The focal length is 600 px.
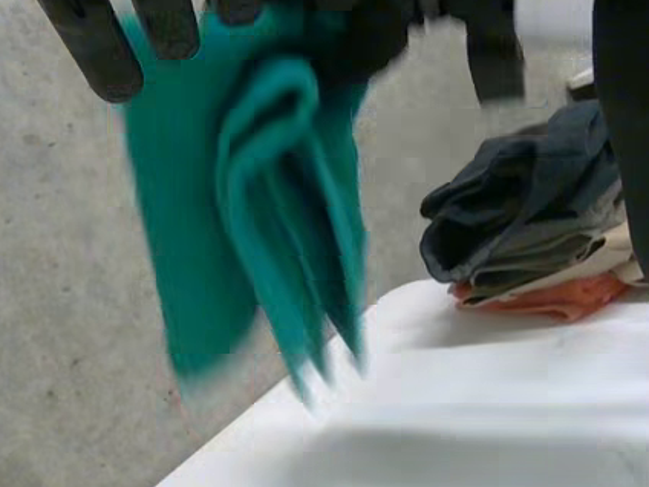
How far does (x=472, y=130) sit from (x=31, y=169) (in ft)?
2.974

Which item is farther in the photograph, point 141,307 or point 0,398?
point 141,307

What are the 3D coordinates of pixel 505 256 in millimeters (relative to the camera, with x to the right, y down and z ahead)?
(195, 14, 638)

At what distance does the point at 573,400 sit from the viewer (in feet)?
1.594

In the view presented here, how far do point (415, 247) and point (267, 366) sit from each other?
0.389 m

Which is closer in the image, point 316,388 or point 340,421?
point 340,421

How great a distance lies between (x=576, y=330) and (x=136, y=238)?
50.1cm

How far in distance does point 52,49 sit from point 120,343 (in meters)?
0.341

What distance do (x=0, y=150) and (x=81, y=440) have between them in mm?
314

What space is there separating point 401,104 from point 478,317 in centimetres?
52.7

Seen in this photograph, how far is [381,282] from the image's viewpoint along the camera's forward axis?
1.004 meters

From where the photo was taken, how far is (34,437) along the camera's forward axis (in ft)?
2.019

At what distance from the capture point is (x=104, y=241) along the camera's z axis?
2.278ft

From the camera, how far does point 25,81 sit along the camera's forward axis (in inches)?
26.04

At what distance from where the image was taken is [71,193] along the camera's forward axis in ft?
2.222

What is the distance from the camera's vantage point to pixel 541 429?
0.469 meters

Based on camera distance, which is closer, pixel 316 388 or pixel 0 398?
pixel 0 398

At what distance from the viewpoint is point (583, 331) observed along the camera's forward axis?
1.924ft

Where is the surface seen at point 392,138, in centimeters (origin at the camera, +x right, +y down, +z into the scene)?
(12.5, -19.1, 108.7)

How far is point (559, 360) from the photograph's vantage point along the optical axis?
55.4cm

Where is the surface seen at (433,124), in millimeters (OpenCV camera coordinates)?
(218, -236, 1184)
